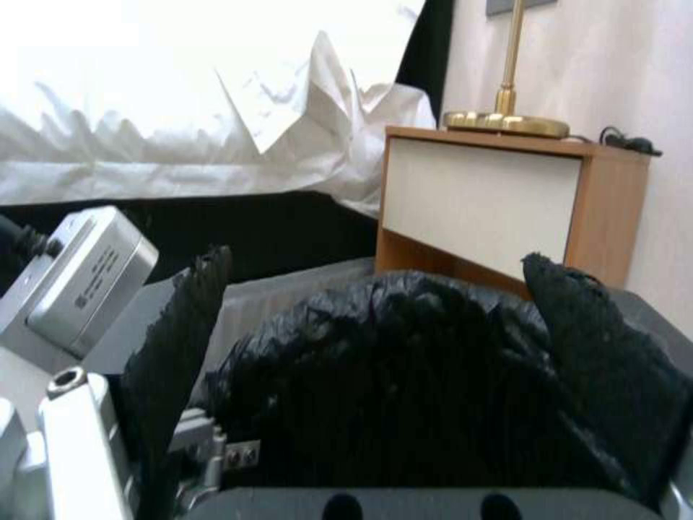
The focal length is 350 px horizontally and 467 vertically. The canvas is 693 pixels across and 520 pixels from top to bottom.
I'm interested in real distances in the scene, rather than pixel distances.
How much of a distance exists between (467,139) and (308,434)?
19.69 inches

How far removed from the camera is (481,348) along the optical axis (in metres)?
0.202

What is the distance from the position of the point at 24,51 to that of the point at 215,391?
1.504ft

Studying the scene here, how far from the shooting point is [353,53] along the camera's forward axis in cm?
83.9

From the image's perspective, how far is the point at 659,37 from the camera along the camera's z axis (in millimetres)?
661

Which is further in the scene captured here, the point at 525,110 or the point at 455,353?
the point at 525,110

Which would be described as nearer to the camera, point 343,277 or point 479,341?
point 479,341

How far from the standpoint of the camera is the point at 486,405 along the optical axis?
0.212m

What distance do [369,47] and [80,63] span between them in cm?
59.9

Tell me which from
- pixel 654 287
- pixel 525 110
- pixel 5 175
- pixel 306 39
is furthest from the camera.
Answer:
pixel 525 110

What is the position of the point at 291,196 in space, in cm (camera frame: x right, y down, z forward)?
(-11.5, -10.2, 72.6)

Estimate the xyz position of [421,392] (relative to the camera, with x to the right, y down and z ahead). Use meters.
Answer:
(0.048, 0.063, 0.227)

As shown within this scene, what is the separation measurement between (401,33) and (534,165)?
52.0cm

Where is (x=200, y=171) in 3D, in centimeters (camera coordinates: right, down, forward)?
(-23.6, -10.9, 56.2)

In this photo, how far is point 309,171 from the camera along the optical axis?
644 millimetres

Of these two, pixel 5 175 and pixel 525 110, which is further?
pixel 525 110

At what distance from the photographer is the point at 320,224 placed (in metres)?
0.795

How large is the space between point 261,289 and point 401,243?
330mm

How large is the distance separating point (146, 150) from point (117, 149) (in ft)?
0.118

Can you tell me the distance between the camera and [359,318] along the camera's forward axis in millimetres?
207

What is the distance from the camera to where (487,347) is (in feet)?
0.654

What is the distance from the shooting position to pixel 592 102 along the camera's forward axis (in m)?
0.747

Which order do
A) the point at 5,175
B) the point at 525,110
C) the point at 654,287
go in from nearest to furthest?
the point at 5,175 → the point at 654,287 → the point at 525,110
